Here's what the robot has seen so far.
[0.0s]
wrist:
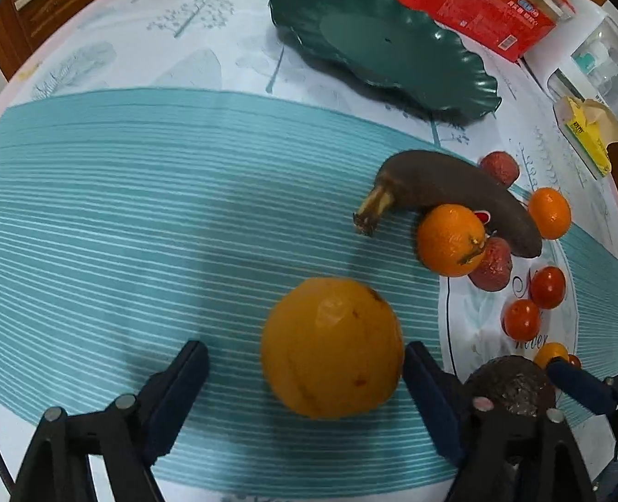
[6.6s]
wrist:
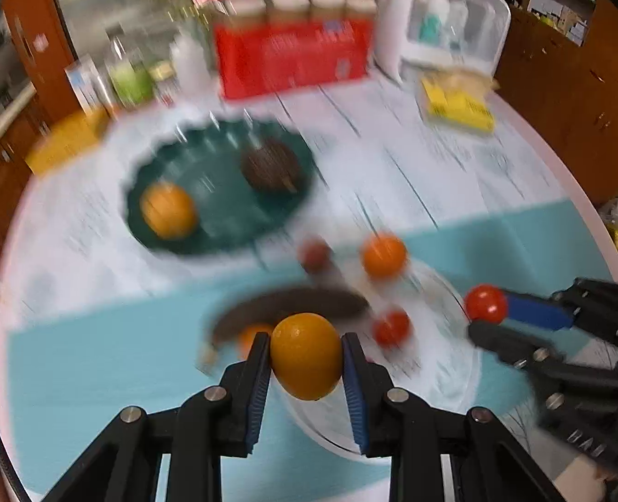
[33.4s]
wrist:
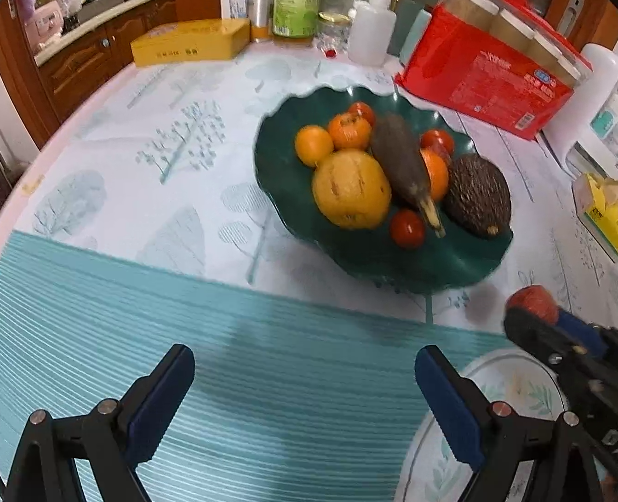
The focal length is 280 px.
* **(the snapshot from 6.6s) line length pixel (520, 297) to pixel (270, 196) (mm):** 264
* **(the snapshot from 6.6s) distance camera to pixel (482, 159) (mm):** 389
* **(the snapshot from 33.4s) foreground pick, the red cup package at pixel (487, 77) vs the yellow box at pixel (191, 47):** red cup package
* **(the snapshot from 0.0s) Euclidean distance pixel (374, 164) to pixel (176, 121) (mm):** 124
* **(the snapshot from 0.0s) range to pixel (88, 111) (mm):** 137
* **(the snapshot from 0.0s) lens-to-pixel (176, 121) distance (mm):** 146
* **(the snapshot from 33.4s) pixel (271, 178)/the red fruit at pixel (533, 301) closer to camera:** red fruit at pixel (533, 301)
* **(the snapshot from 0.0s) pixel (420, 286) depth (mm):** 146
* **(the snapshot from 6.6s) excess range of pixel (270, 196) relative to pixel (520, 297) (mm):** 180
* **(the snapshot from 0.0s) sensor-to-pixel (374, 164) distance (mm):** 164
